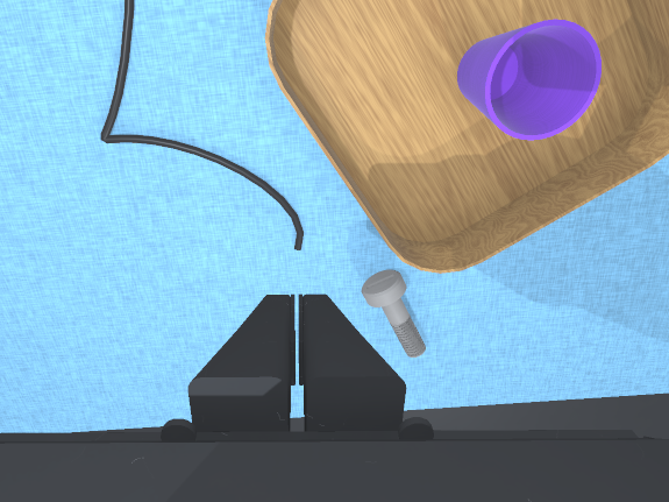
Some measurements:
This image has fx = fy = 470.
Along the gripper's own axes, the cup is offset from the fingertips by 168 millimetres to the right, 35 millimetres up and 253 millimetres forward.
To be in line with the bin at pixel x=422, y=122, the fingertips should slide 101 millimetres to the right.
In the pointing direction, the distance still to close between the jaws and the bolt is 244 millimetres.
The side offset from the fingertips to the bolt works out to 78 millimetres to the right.
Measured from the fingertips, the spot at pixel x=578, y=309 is 427 millimetres away.
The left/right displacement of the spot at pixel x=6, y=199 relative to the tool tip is 248 millimetres to the left.
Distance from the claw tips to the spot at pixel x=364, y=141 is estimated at 285 millimetres.
